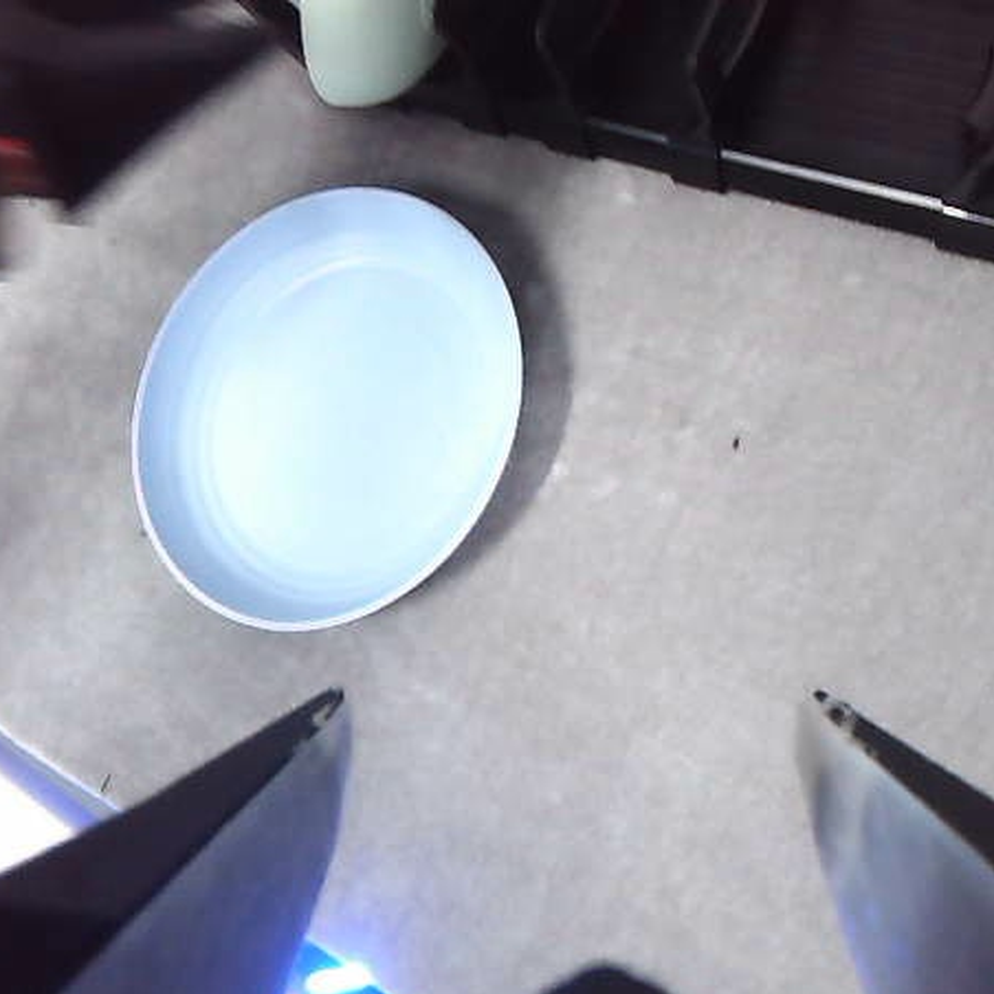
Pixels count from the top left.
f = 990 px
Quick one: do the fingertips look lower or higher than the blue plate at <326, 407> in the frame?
lower
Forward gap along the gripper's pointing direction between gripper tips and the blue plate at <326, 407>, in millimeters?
about 336mm
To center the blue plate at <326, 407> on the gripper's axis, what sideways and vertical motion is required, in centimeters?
12.3cm left, 4.4cm down
